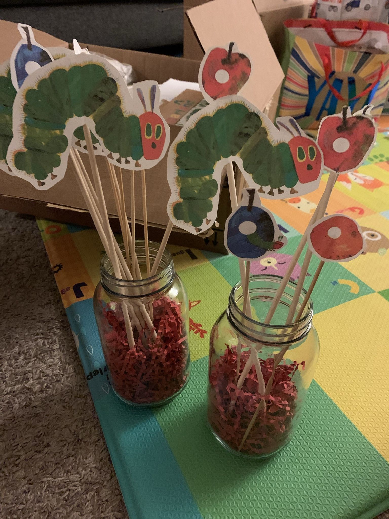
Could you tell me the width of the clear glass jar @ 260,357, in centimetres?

About 10.4 centimetres, judging by the image.

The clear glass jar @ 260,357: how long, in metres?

It's about 0.183 metres long.

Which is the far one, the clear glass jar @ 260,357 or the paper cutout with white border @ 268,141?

The more distant is the clear glass jar.

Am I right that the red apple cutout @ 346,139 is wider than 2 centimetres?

yes

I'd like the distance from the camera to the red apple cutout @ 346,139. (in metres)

0.390 metres from the camera.

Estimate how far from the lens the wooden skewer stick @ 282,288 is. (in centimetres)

The camera is 46.3 centimetres from the wooden skewer stick @ 282,288.

